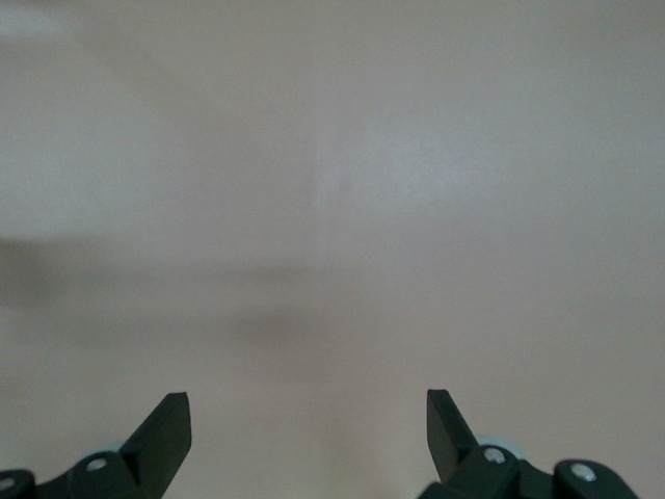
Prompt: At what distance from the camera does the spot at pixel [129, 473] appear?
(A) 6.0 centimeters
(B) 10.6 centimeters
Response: B

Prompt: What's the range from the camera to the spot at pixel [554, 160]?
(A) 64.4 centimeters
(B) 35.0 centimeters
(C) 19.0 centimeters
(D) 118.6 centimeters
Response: A

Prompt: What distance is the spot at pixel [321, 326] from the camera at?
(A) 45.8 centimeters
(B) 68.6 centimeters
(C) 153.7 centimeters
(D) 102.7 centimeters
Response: B

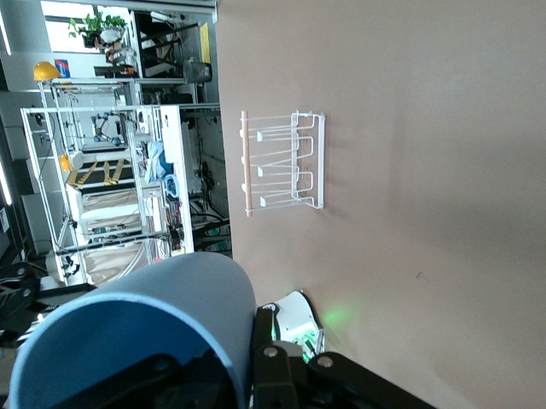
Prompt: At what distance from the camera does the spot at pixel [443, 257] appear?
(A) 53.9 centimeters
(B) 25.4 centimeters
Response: A

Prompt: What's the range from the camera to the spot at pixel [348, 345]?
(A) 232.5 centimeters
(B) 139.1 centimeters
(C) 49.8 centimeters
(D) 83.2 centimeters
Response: D

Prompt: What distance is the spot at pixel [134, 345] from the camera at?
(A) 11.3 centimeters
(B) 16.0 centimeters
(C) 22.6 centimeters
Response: B

